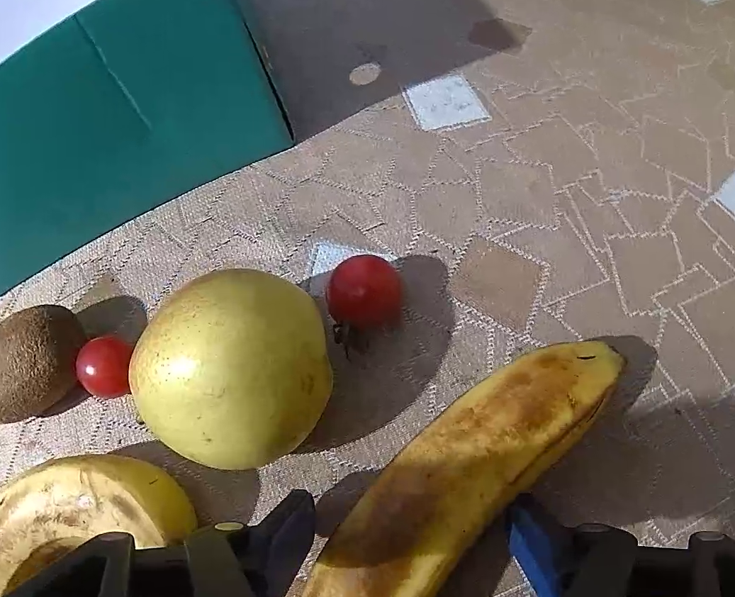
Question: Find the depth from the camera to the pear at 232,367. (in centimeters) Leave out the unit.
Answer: 13.5

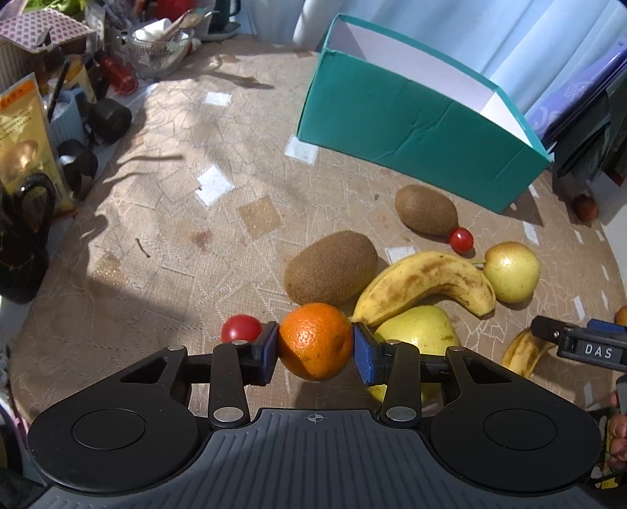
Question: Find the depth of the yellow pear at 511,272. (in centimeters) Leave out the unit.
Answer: 23.3

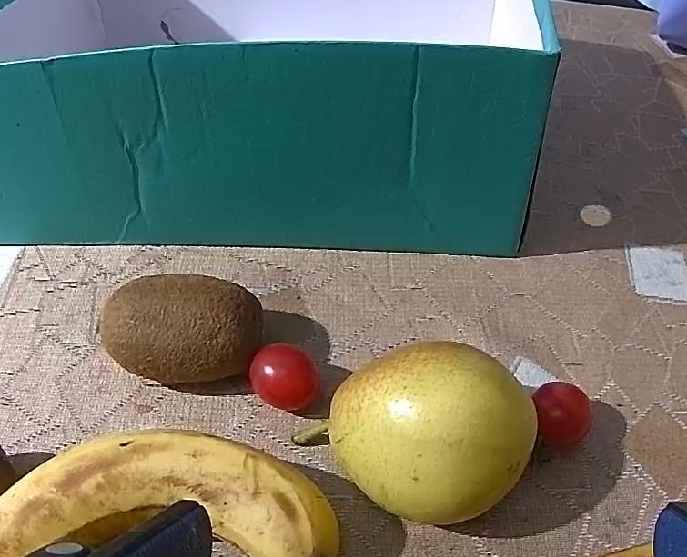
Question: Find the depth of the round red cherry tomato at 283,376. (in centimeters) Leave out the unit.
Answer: 25.2

